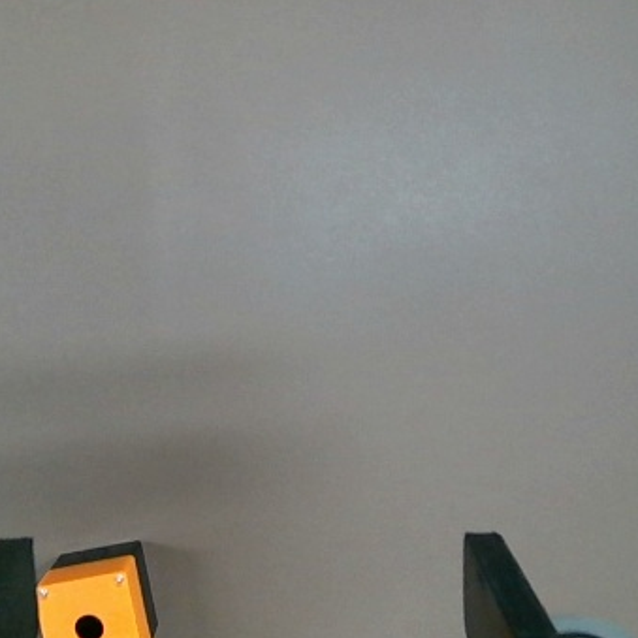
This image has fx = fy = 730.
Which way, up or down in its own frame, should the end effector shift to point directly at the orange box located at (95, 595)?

Down

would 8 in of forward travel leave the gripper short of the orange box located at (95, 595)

Yes

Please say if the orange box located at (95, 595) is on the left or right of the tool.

Left

